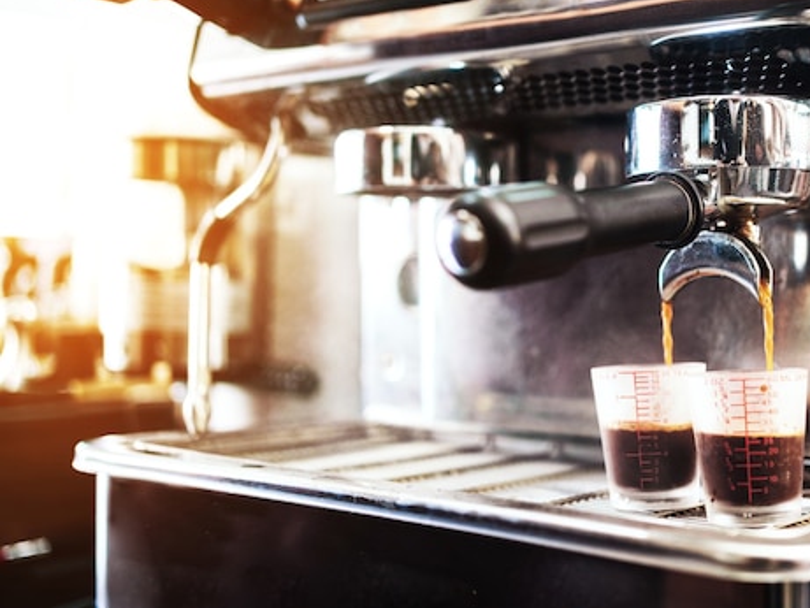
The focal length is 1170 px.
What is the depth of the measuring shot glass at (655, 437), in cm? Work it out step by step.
Opposite edges: (648, 364), (647, 513)
Actual size: about 8.9 cm
Size in pixels = sqrt((648 - 647)^2 + (513 - 364)^2) = 149 px
Depth = focal length * actual size / size in pixels = 1170 * 8.9 / 149 = 69.9 cm
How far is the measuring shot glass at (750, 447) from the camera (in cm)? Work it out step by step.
Opposite edges: (750, 371), (750, 527)
Actual size: about 8.4 cm
Size in pixels = 527 - 371 = 156 px
Depth = focal length * actual size / size in pixels = 1170 * 8.4 / 156 = 63.0 cm
